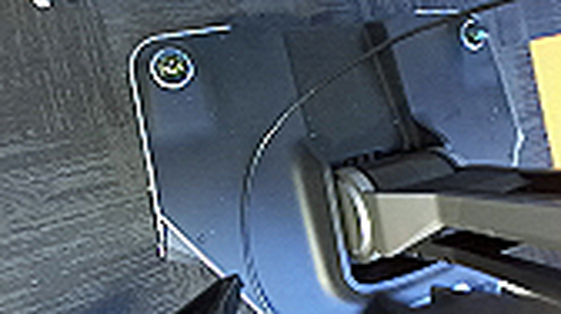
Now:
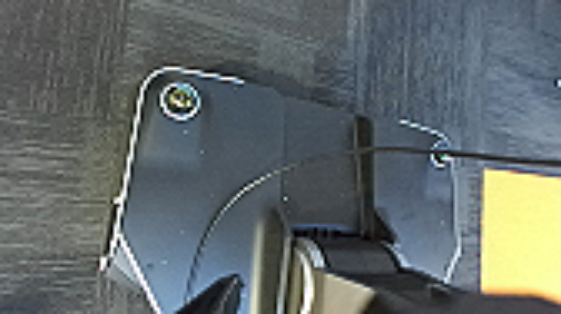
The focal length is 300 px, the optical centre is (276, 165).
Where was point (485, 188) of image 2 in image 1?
[535, 62]
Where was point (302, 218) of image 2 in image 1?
[337, 150]
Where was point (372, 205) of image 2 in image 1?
[409, 114]
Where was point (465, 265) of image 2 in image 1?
[531, 150]
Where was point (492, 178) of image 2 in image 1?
[540, 49]
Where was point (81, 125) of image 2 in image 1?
[99, 131]
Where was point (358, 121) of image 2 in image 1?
[369, 29]
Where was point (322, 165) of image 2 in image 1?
[342, 89]
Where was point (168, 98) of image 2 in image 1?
[159, 69]
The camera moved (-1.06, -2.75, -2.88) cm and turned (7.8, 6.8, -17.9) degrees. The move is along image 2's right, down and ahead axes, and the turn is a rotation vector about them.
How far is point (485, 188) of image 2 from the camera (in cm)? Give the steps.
Match in image 1: (535, 62)
Lens distortion: small
Corrected for the turn = (535, 62) rotated by (-7.8, -6.8, 17.9) degrees = (485, 182)
Shift in y = 182 - 188 = -6 px, too small to triangulate
Depth by eye ≈ 114.4 cm
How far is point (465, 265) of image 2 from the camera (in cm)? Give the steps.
Match in image 1: (531, 150)
Lens distortion: small
Corrected for the turn = (531, 150) rotated by (-7.8, -6.8, 17.9) degrees = (466, 259)
Shift in y = 259 - 265 = -6 px, too small to triangulate
Depth by eye ≈ 109.9 cm
